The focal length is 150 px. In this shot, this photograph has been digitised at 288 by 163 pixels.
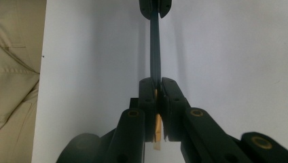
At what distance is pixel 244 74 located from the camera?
0.525ft

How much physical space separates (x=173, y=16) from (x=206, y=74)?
0.246ft

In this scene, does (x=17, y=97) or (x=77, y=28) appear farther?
(x=17, y=97)

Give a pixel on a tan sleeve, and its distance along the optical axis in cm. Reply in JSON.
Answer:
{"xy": [17, 84], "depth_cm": 25.7}

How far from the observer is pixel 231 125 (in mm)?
157

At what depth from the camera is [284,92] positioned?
157 millimetres

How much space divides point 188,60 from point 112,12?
0.103 meters

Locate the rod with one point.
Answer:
(155, 48)

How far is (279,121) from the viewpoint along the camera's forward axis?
15.6 cm

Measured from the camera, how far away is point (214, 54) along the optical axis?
0.162m

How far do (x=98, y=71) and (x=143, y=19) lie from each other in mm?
78

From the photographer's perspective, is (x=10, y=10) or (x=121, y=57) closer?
(x=121, y=57)

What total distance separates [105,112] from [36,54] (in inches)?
8.20

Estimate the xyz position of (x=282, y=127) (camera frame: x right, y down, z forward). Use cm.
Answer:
(14.6, 4.9, 15.5)

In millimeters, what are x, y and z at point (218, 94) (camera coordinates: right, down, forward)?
(81, 14, 160)

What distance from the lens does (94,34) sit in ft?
0.554

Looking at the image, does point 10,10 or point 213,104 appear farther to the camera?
point 10,10

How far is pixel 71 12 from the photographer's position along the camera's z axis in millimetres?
171

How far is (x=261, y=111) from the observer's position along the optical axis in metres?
0.157
